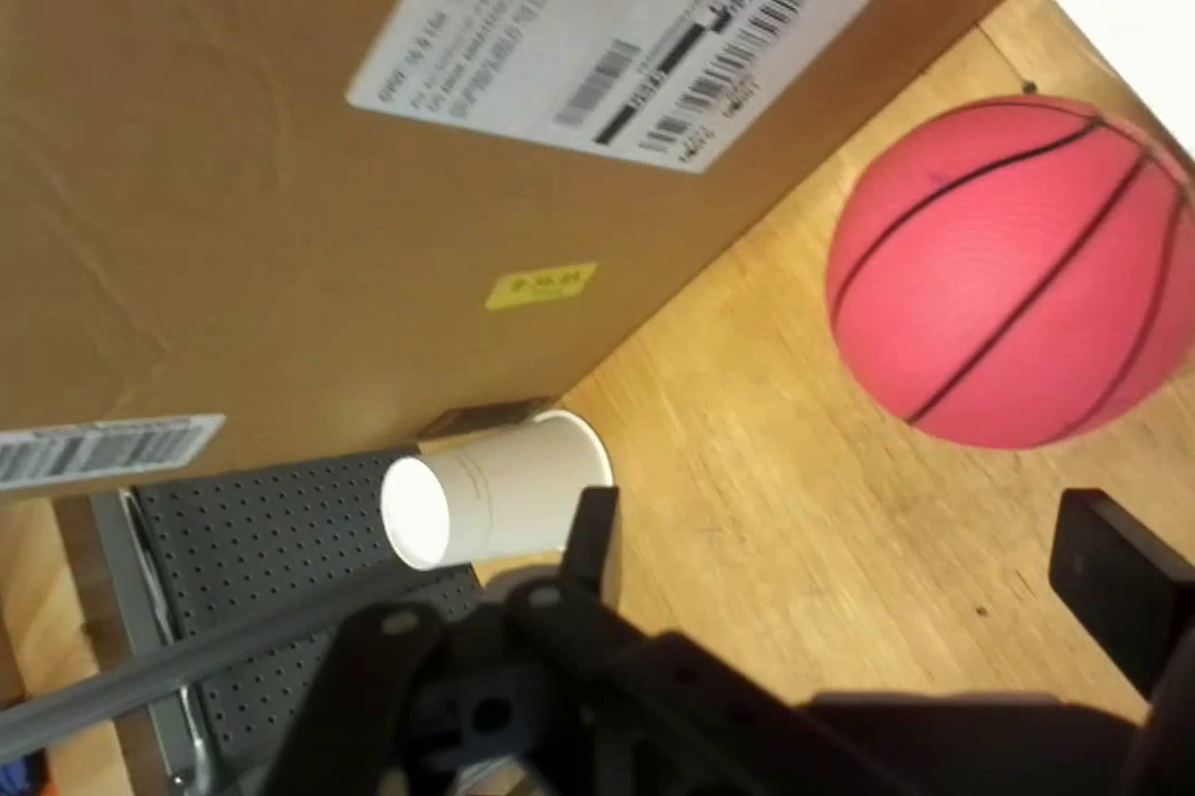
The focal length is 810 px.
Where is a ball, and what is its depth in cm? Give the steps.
Pixel: (1016, 266)
Endpoints: (979, 101), (1050, 442)
Apparent span = √((1050 - 979)² + (442 - 101)²) = 348 px
Physical span ≈ 10.3 cm
Distance from the camera = focal length · physical span / apparent span = 810 · 10.3 / 348 = 24.0 cm
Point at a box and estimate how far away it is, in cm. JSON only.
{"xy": [298, 269], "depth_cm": 26.2}
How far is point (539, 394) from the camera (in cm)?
48.3
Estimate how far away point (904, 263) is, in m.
0.235
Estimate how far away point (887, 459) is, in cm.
37.8
